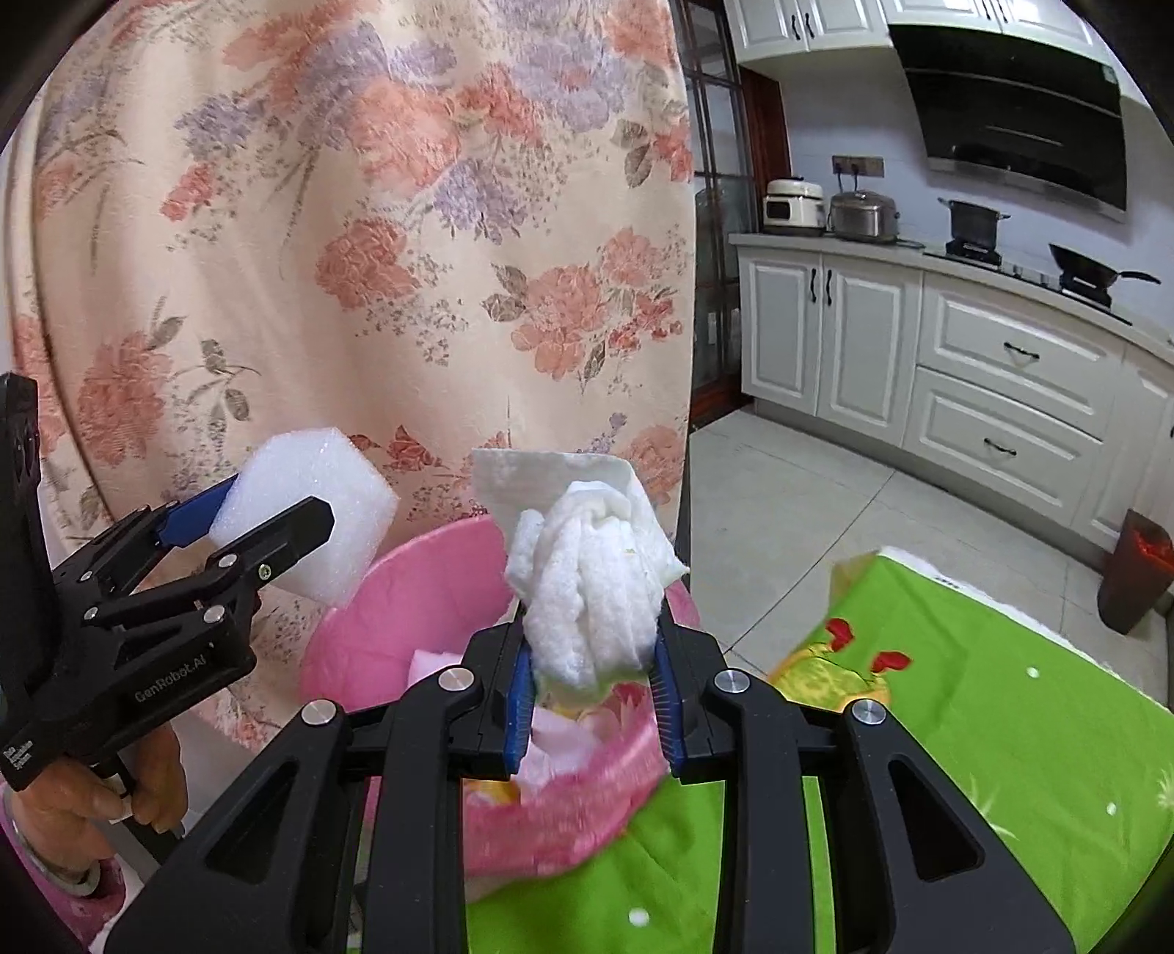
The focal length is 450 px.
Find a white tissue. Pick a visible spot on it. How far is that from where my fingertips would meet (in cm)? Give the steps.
Where the fingertips would meet: pixel (593, 609), depth ~ 12.9 cm
White tissue: pixel (593, 561), depth ~ 9.9 cm
Ahead = object depth - fingertip depth = 9.9 - 12.9 = -3.0 cm
Right of the fingertips ~ 0.0 cm
Down from the fingertips ~ -2.0 cm
Straight-line distance = sqrt(ahead**2 + right**2 + down**2) = sqrt((-3.0)**2 + 0.0**2 + (-2.0)**2) = 3.6 cm
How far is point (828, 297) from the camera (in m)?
1.350
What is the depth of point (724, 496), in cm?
147.9
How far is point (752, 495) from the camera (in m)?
1.464
